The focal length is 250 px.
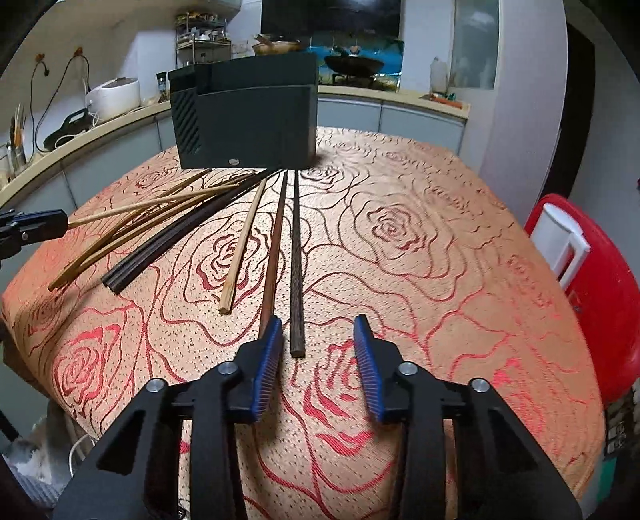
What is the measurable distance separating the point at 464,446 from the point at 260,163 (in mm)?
345

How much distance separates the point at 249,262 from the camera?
17.2 cm

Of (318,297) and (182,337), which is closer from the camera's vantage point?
(182,337)

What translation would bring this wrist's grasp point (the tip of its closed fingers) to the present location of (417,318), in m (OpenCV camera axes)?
(0.060, -0.002, 0.011)

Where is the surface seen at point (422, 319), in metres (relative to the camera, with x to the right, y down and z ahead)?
(0.065, 0.035, 0.140)

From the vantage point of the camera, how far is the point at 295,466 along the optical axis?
0.077m

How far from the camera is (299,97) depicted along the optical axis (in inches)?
9.54

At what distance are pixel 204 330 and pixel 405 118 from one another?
110.1 centimetres

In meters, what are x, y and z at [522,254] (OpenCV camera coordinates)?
(0.220, -0.009, 0.197)

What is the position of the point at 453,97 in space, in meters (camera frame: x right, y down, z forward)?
(0.625, -0.762, 0.818)

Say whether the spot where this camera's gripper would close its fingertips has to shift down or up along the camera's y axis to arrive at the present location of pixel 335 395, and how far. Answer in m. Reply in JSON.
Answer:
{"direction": "down", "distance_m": 0.027}

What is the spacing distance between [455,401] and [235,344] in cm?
10.9

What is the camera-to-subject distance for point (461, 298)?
0.152 metres

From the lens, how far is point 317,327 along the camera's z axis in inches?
5.31

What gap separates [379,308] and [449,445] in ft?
0.300

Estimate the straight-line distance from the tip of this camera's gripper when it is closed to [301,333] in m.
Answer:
0.010

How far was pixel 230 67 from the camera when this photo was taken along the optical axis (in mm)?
249

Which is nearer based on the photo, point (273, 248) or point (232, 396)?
point (232, 396)

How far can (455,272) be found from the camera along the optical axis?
17.3 cm

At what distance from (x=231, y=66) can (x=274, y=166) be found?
0.560 feet

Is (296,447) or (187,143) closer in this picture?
(296,447)

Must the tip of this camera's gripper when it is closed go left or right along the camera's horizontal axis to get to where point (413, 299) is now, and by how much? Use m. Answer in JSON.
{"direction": "right", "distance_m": 0.062}

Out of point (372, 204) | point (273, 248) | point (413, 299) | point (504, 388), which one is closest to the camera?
point (504, 388)

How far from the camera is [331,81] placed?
4.179 feet

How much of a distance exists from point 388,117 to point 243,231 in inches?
39.66

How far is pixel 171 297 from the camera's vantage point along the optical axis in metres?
0.144

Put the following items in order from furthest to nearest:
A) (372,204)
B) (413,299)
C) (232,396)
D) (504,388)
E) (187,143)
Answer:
1. (187,143)
2. (372,204)
3. (413,299)
4. (504,388)
5. (232,396)
